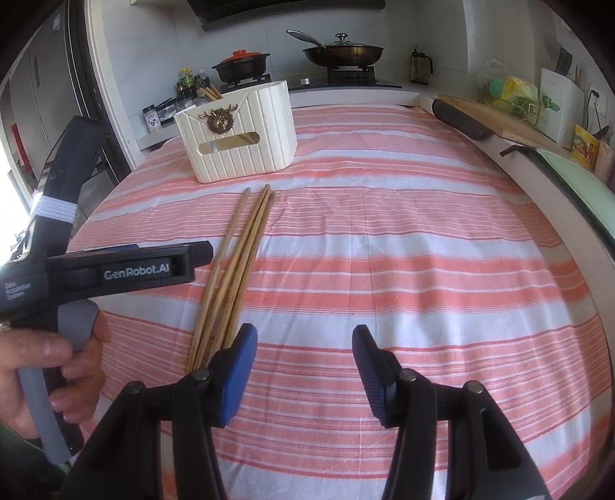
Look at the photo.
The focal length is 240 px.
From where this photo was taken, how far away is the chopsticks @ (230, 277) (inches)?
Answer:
7.8
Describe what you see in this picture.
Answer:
A kitchen table with a red and white striped cloth holds several thin wooden sticks and a white basket, with a hand-held gripper device in the foreground and pans on a stove behind.
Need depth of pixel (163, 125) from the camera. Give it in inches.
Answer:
28.4
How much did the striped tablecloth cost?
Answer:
I can't tell the price of the tablecloth from the photo.
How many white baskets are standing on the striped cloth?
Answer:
There is one white basket on the cloth.
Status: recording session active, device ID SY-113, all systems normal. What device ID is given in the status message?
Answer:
The device ID is SY-113.
